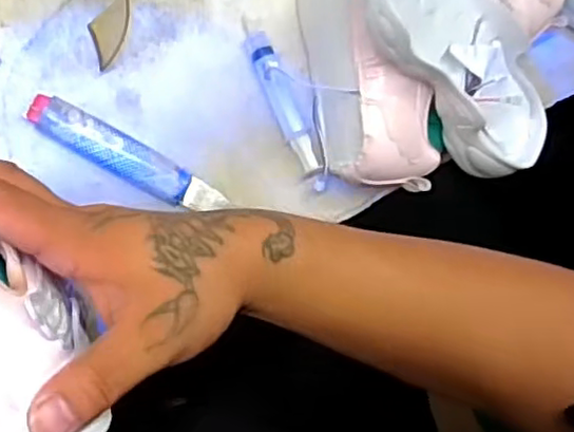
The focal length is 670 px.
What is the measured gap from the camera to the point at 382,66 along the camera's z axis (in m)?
0.452

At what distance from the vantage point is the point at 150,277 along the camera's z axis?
0.288 meters

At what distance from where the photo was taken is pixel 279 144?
0.500 meters

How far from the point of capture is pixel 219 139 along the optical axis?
1.601 feet

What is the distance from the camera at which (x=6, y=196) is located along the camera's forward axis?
0.899 ft

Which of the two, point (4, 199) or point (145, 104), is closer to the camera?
point (4, 199)

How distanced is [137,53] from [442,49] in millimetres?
210

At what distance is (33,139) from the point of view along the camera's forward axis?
455 mm

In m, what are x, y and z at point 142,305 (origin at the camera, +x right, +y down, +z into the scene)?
(-0.061, 0.038, 0.282)

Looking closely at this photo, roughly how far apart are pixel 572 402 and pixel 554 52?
310 millimetres

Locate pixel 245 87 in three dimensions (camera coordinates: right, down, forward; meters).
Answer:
(-0.032, -0.096, 0.498)

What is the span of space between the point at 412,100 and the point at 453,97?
2.5 centimetres

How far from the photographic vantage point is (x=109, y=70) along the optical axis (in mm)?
472

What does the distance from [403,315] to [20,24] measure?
12.93 inches

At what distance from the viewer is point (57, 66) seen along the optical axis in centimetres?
46.2

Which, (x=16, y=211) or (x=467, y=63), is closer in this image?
(x=16, y=211)

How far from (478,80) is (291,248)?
22.2 cm

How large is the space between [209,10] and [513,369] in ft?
1.026

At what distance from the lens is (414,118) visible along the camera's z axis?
463 millimetres

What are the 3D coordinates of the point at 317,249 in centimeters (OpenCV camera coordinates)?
(1.3, 1.6, 33.3)

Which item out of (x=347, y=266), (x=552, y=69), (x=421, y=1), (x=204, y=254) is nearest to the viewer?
(x=204, y=254)

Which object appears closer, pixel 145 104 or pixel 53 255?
pixel 53 255

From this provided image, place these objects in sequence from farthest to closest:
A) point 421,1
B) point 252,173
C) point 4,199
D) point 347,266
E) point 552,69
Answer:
point 552,69 > point 252,173 > point 421,1 > point 347,266 > point 4,199
